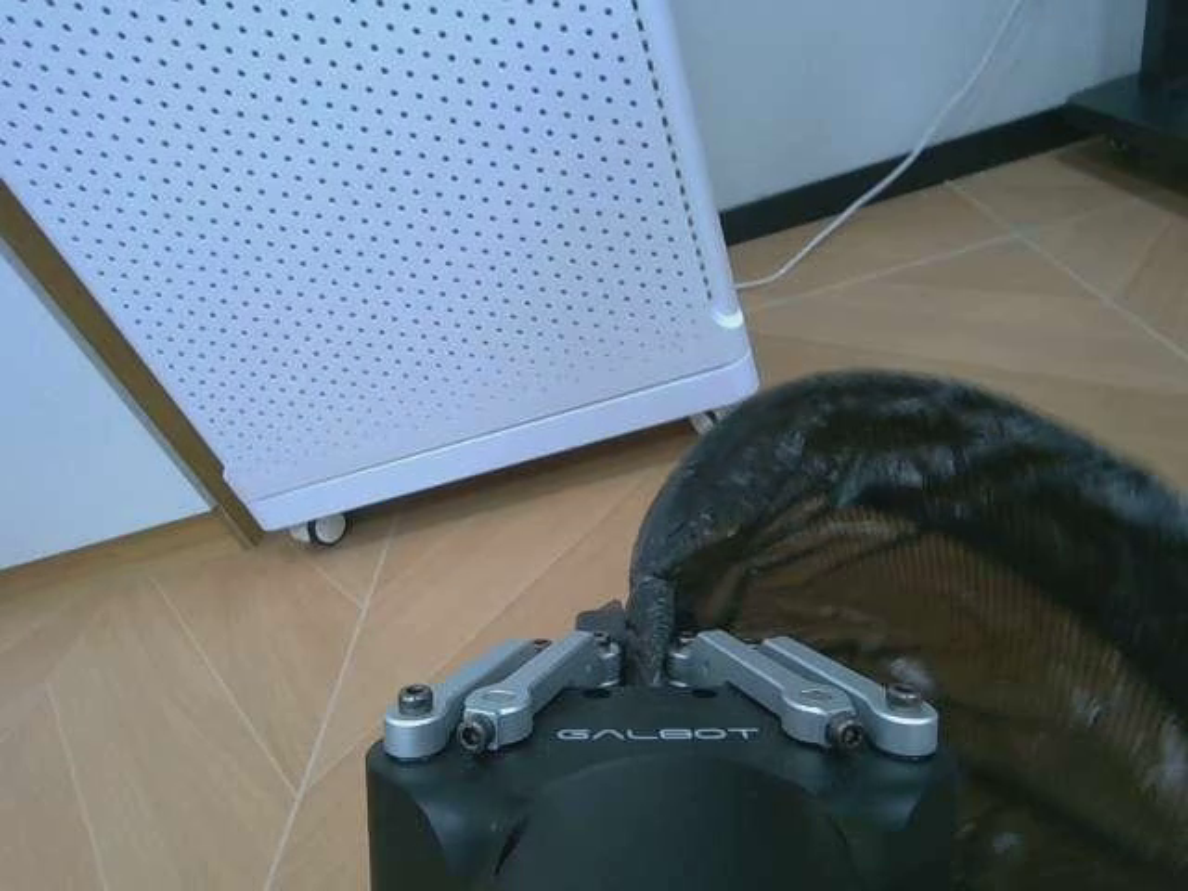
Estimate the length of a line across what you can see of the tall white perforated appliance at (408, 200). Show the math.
True size ≈ 54.2 cm
Opposite edges: (83, 280), (693, 131)
Size in pixels = √((693 − 83)² + (280 − 131)²) = 628 px
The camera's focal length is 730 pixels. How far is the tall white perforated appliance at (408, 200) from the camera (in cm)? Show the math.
Distance from the camera = focal length × true size ÷ size in pixels = 730 × 54.2 ÷ 628 = 63.0 cm
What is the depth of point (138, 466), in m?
0.809
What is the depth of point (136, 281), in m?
0.639
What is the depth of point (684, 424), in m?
0.815
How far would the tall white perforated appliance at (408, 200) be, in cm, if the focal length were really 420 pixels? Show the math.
Distance from the camera = focal length × true size ÷ size in pixels = 420 × 54.2 ÷ 628 = 36.2 cm
